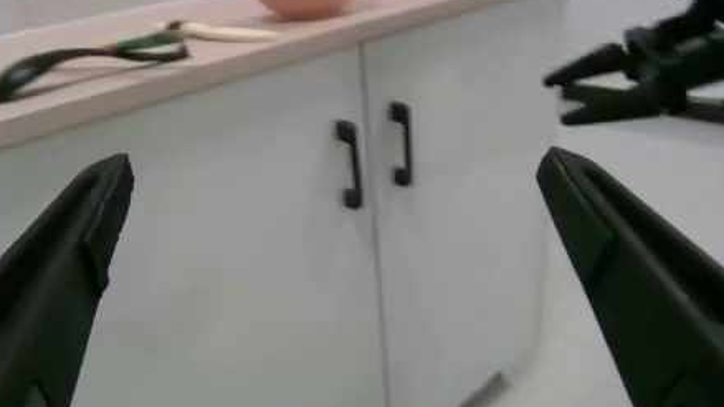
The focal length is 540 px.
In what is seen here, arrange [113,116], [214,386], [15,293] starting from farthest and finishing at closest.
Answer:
[214,386]
[113,116]
[15,293]

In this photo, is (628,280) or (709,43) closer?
(628,280)

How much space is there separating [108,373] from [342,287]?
287 mm

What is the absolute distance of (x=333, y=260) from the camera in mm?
639

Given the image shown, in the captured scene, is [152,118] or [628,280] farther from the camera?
[152,118]

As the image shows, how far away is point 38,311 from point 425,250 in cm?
69.8

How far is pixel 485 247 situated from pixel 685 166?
130.8 centimetres

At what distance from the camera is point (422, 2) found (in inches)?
24.75

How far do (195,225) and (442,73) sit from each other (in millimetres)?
362

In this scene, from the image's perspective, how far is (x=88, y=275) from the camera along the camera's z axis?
103 mm

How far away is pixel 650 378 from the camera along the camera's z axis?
101 millimetres

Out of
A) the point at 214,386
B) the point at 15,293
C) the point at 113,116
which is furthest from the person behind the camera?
the point at 214,386

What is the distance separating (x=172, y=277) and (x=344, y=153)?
230 mm

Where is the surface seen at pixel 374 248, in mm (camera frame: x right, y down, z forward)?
(14, 57, 686)

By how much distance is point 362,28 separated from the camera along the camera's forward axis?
55.5 centimetres

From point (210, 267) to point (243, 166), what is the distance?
0.104 meters

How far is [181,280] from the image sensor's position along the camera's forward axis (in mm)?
499

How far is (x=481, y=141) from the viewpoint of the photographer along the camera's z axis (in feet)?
2.568

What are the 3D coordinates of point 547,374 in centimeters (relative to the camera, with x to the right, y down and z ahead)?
(37.2, 34.8, 115.0)

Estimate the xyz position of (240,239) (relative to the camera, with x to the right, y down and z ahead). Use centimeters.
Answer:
(-12.2, 3.6, 53.5)

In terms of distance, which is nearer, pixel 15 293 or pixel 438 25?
pixel 15 293

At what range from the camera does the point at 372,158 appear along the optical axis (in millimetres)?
639

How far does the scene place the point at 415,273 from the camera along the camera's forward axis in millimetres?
764
